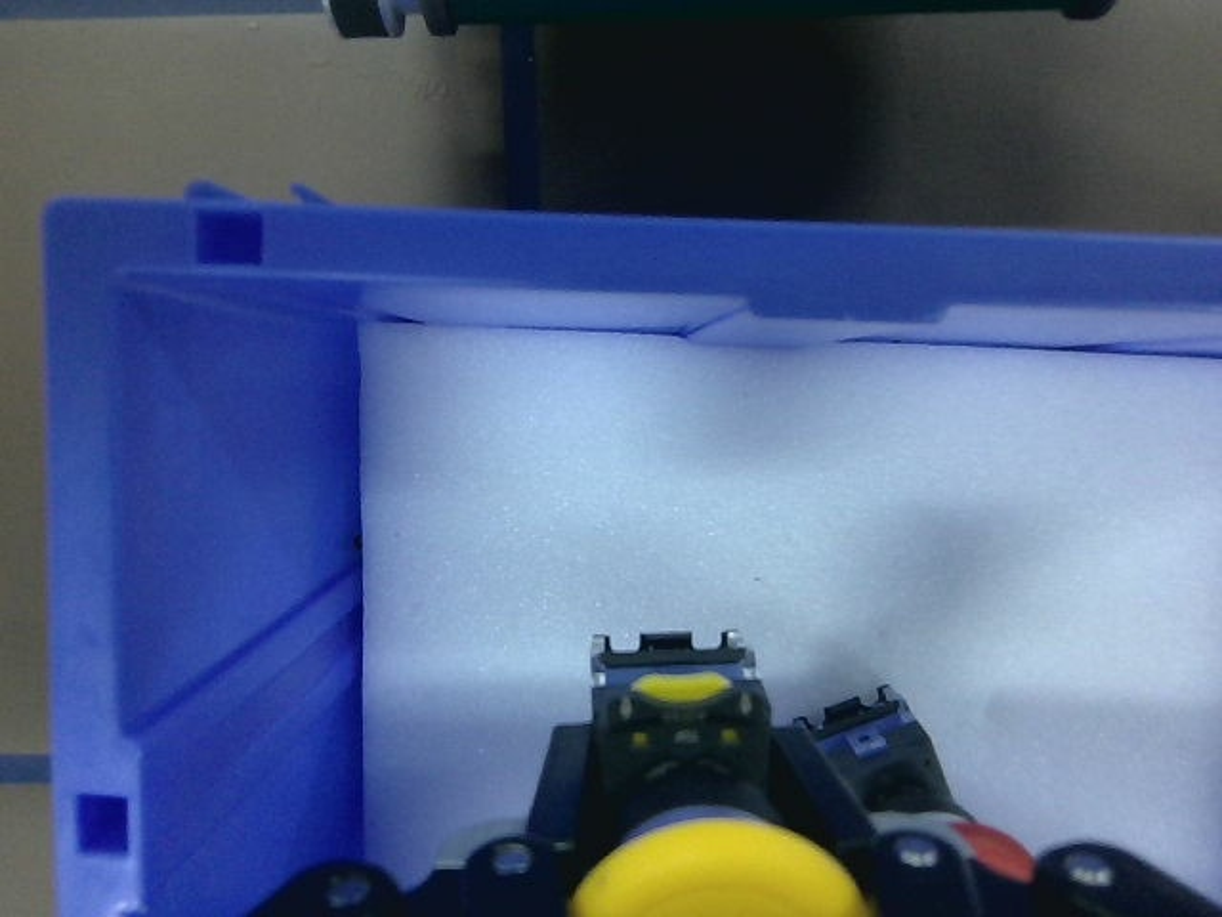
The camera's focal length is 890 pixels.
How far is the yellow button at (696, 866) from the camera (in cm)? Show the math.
True span ≈ 3.0 cm
Edges: (596, 866), (841, 866)
Span in the image = 841 − 596 = 245 px
Depth = focal length × true span ÷ span in the image = 890 × 3.0 ÷ 245 = 10.9 cm
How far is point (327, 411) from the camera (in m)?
0.230
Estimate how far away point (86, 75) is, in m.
0.269
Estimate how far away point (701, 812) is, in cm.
12.0
